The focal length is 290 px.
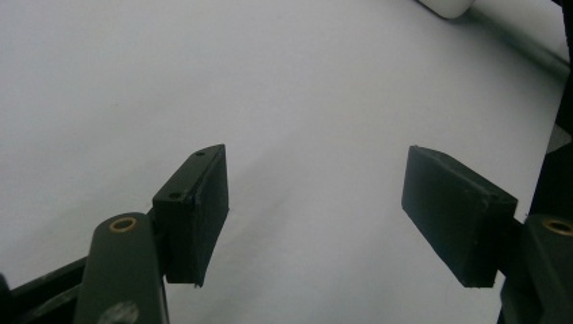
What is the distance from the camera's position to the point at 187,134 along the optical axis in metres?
0.175

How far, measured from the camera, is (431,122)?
238 mm

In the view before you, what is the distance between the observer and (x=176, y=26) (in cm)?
21.5

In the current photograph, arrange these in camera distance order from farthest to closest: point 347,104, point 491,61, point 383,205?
point 491,61 → point 347,104 → point 383,205

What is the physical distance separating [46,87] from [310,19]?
0.202 metres

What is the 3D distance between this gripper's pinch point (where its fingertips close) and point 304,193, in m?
0.067

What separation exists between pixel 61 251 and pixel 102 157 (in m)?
0.050

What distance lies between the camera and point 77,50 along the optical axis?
7.18 inches

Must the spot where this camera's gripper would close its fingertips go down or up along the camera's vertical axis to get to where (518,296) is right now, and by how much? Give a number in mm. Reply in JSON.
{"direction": "down", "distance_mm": 29}

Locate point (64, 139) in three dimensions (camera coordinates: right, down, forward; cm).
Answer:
(-11.8, -1.2, 15.4)

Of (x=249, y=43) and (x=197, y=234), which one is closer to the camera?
(x=197, y=234)

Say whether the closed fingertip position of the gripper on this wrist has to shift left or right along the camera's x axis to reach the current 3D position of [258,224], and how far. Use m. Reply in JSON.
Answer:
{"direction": "left", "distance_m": 0.025}

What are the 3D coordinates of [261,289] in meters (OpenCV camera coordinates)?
(-0.012, 0.063, 0.145)

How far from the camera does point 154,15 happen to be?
21.4 cm

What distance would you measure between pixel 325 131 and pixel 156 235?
0.150m

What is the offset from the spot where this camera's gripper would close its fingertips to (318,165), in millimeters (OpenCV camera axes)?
(10, 0, 77)

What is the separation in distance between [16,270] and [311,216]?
0.138 m

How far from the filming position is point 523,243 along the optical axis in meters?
0.068

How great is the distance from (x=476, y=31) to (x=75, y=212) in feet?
1.340

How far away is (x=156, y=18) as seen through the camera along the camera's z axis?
0.213 metres

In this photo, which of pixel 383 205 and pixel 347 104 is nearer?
pixel 383 205

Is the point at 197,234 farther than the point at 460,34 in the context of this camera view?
No

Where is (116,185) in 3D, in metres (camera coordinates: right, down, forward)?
(-0.087, 0.012, 0.150)

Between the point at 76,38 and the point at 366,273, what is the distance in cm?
23.0

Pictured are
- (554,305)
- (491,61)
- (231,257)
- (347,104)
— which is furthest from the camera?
(491,61)

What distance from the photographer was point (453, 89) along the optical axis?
0.878ft

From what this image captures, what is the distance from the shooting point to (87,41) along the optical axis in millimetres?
188
